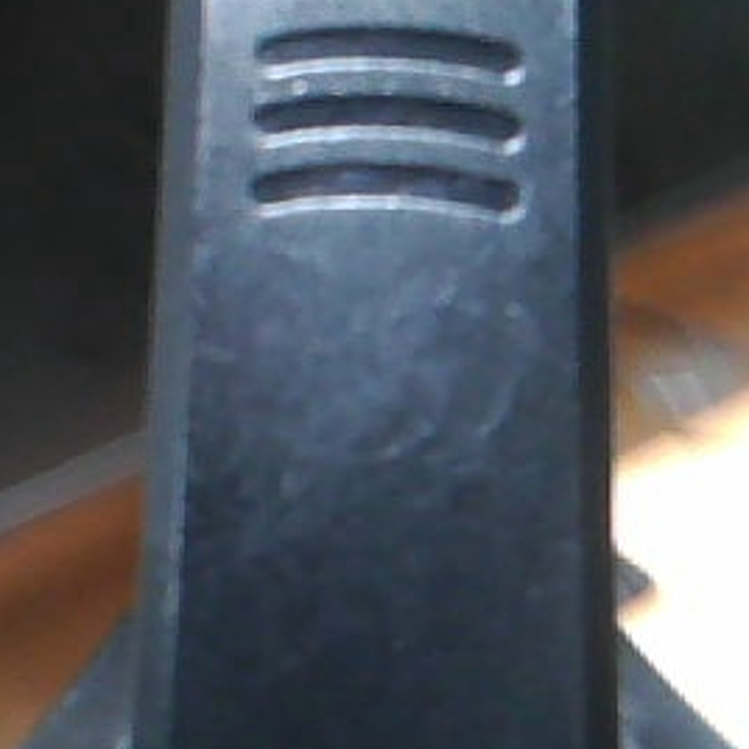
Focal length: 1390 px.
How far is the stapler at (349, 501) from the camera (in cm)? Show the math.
True size ≈ 2.9 cm
Edges: (149, 501), (607, 501)
Size in the image = 607 - 149 = 458 px
Depth = focal length · true size / size in the image = 1390 · 2.9 / 458 = 8.8 cm
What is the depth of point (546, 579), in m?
0.09
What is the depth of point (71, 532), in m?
0.73
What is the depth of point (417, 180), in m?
0.09
